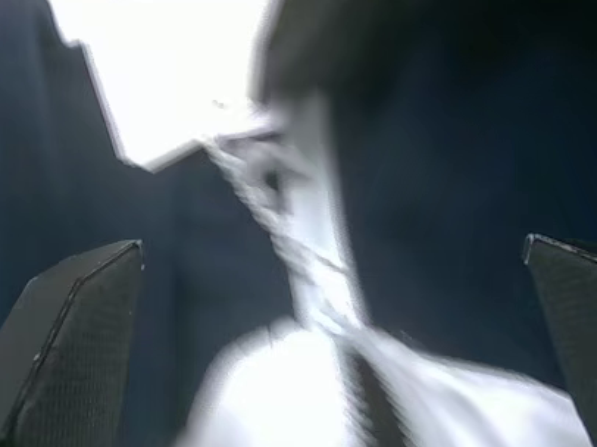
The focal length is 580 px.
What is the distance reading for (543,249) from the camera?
0.10 meters

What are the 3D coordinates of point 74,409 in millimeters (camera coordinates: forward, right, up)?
(70, -28, -23)

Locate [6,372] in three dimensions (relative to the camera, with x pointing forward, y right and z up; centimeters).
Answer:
(6.1, -3.2, -1.6)

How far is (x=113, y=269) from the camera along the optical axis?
0.09 m

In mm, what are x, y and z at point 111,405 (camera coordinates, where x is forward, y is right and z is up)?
(84, -28, -27)

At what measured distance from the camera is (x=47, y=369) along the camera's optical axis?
64mm

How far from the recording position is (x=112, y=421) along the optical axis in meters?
0.09

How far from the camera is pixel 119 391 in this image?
90 millimetres

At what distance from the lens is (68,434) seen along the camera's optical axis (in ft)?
0.22

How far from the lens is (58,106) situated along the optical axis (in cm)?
17.3

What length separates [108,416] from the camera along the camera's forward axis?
8.2 cm

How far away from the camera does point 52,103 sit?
173 mm
